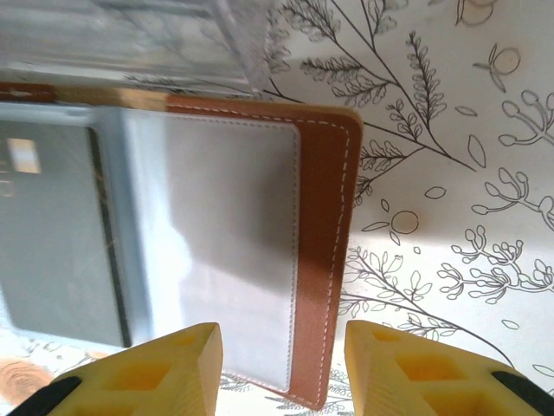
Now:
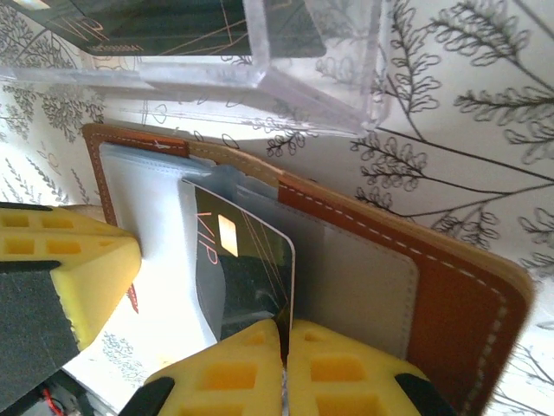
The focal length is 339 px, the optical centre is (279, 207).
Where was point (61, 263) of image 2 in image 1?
out of view
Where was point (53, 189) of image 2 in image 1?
out of view
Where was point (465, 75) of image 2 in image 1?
[305, 47]
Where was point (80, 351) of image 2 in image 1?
out of view
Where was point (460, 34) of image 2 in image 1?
[300, 17]
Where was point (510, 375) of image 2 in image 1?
[348, 275]
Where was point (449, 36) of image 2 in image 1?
[294, 18]
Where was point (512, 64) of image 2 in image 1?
[332, 41]
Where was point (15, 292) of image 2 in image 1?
out of view
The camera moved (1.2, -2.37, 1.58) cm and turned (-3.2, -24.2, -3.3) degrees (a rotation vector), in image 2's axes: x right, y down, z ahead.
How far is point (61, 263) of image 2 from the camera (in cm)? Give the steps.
In image 1: out of view, so can't triangulate
Depth ≈ 10.7 cm
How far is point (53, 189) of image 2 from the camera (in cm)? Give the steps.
In image 1: out of view, so can't triangulate
Depth ≈ 18.5 cm
